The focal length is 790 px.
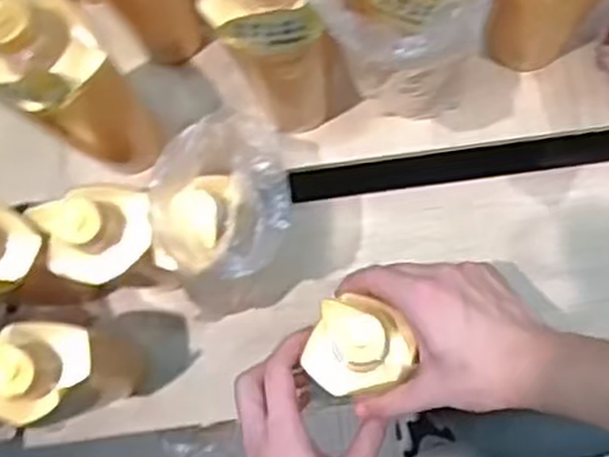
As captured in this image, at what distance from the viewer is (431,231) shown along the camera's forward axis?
0.764 metres

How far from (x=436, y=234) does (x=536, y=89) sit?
0.175 meters

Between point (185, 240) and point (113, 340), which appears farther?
point (113, 340)

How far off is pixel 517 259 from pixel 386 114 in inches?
8.35

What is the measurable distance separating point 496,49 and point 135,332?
0.441 metres

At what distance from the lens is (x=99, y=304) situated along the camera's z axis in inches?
31.16

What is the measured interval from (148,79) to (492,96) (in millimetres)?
292

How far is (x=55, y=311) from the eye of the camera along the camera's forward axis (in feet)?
2.578

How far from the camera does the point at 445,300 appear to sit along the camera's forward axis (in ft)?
1.650

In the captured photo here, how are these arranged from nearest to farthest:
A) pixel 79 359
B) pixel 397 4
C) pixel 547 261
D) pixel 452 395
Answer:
pixel 397 4 < pixel 452 395 < pixel 79 359 < pixel 547 261

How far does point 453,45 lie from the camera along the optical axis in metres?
0.407

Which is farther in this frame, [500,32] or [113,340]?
[113,340]

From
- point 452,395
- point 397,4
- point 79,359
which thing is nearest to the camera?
point 397,4

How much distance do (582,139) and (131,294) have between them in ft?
1.460

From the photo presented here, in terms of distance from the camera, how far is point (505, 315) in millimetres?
503

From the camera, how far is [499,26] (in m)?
0.643

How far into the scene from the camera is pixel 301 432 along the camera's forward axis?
54.3cm

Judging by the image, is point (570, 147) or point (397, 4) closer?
point (397, 4)

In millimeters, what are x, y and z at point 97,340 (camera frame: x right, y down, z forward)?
(-203, 110, 794)

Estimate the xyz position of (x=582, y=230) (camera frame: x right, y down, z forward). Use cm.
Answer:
(27.1, 0.2, 75.9)

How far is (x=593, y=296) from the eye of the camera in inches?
29.79

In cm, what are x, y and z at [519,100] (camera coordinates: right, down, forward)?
(18.1, -10.8, 65.6)

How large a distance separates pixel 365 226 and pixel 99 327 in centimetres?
28.1
